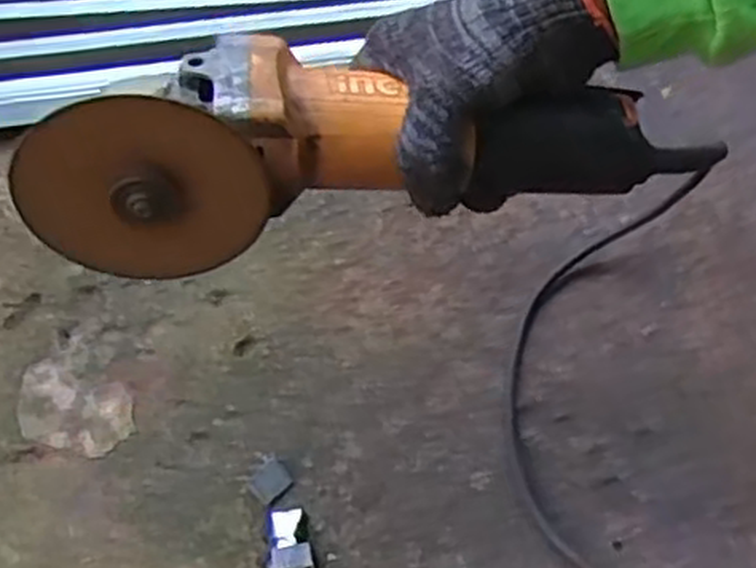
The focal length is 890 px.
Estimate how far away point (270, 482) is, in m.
0.486
